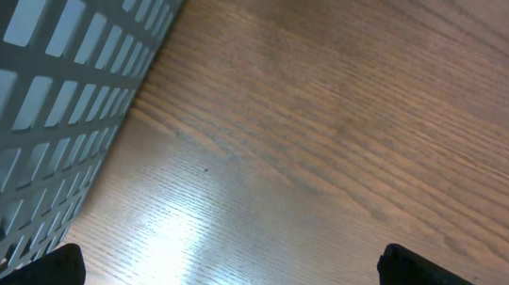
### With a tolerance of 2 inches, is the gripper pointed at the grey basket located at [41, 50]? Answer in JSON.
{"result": false}

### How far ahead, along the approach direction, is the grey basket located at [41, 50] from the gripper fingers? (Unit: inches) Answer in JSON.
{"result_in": 2.3}

